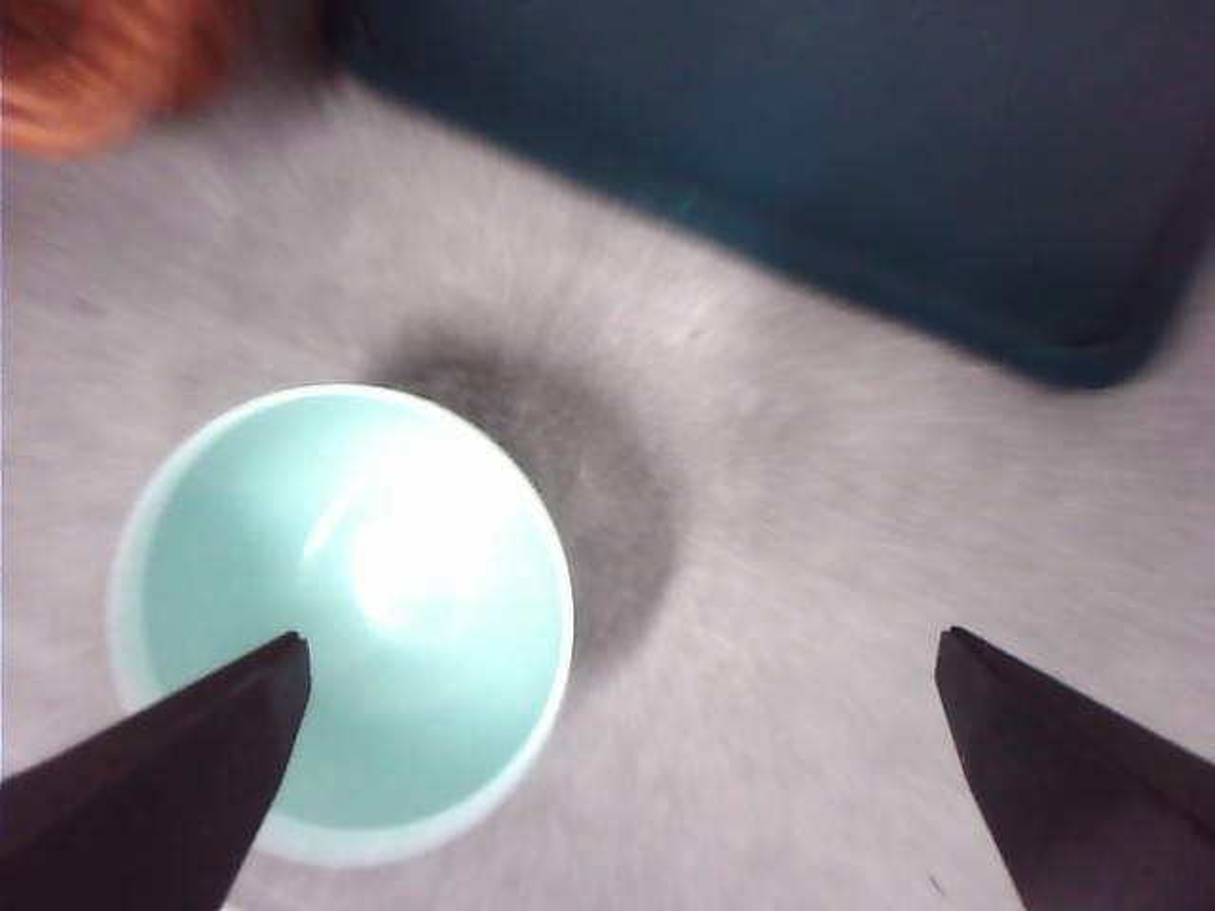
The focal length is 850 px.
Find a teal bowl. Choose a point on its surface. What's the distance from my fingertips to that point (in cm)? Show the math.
Where the fingertips would meet: pixel (629, 658), depth ≈ 12.3 cm
Teal bowl: pixel (352, 517), depth ≈ 25.4 cm
Forward = object depth − fingertip depth = 25.4 − 12.3 = 13.1 cm
Right of the fingertips ≈ -8.1 cm
Down from the fingertips ≈ -1.1 cm
Distance = √(forward² + right² + down²) = √(13.1² + (-8.1)² + (-1.1)²) = 15.4 cm
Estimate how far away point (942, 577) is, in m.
0.253
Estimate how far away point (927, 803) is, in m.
0.255
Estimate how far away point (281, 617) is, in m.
0.251
